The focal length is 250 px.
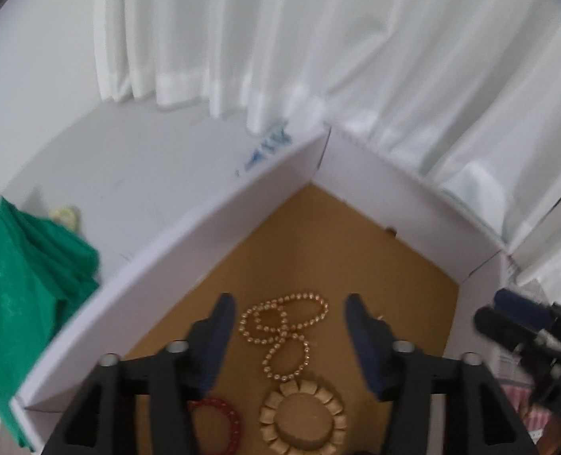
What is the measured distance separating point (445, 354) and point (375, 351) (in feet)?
0.825

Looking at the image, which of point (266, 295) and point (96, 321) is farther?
point (266, 295)

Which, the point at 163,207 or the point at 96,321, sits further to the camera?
the point at 163,207

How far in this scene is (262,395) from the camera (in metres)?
0.189

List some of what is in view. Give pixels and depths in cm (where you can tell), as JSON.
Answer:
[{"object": "gold necklace", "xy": [285, 337]}, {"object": "box", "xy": [171, 251], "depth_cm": 17.5}]

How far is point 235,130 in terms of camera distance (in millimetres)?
450

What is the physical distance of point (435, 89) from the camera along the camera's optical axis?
26.9cm

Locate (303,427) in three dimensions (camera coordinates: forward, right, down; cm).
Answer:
(17.2, 2.0, 18.6)

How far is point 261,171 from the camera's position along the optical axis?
0.750ft

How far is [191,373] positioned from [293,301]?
190 millimetres

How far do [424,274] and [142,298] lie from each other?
33.3 cm

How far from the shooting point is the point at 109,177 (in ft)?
1.126

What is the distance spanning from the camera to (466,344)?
19.4cm

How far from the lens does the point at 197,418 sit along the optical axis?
165 mm

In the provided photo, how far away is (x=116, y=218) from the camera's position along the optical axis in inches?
11.74

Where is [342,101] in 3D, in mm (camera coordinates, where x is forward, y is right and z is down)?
(351, 98, -204)

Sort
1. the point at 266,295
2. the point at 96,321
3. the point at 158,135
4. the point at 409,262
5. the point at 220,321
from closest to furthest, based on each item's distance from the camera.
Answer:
the point at 220,321 < the point at 96,321 < the point at 266,295 < the point at 409,262 < the point at 158,135

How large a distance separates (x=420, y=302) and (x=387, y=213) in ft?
0.424
